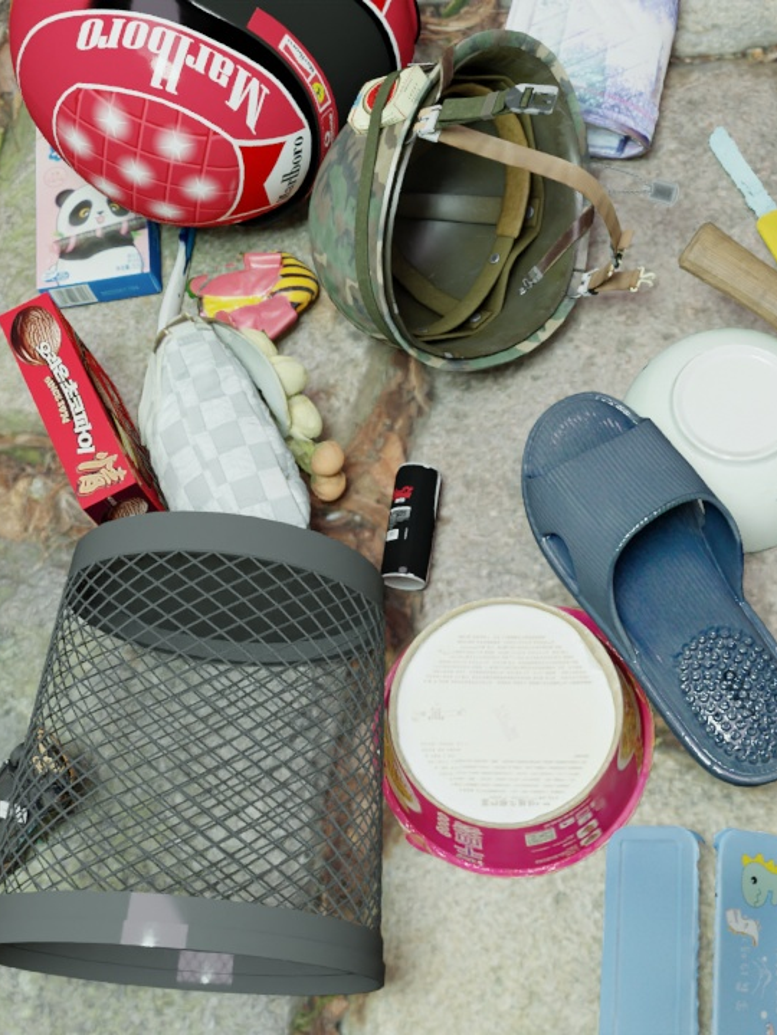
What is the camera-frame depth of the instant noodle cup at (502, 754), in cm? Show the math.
Edges: (518, 599), (518, 877)
True size across the line of sight ≈ 16.8 cm
Apparent size = 877 - 599 = 278 px
Focal length ≈ 1320 px
Depth = focal length · true size / apparent size = 1320 · 16.8 / 278 = 79.8 cm
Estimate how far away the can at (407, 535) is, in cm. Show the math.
Edges: (421, 464), (402, 590)
True size across the line of sight ≈ 8.5 cm
Apparent size = √((421 - 402)² + (590 - 464)²) = 127 px
Depth = focal length · true size / apparent size = 1320 · 8.5 / 127 = 88.3 cm
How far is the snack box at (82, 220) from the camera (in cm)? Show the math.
Edges: (40, 135), (40, 292)
True size across the line of sight ≈ 12.0 cm
Apparent size = 292 - 135 = 157 px
Depth = focal length · true size / apparent size = 1320 · 12.0 / 157 = 100.9 cm
